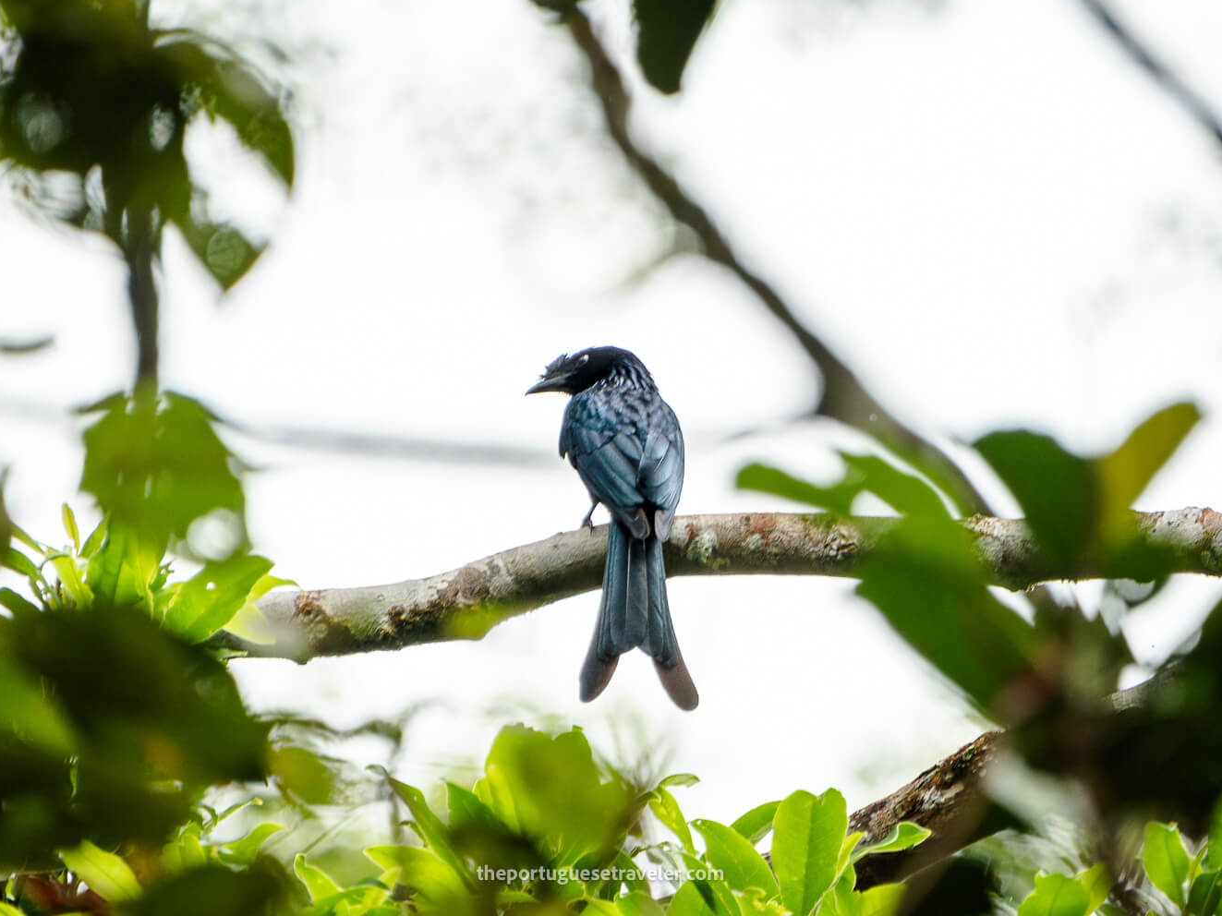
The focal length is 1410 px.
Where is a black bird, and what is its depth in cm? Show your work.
Location: (635, 503)
Edges: (605, 346), (683, 708)
Apparent size = √((683 - 605)² + (708 - 346)²) = 370 px
Physical size ≈ 23.6 cm
Depth = focal length × physical size / apparent size = 1410 × 23.6 / 370 = 89.9 cm
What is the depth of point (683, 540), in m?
0.817
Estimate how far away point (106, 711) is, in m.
0.360
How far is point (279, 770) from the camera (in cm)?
36.2
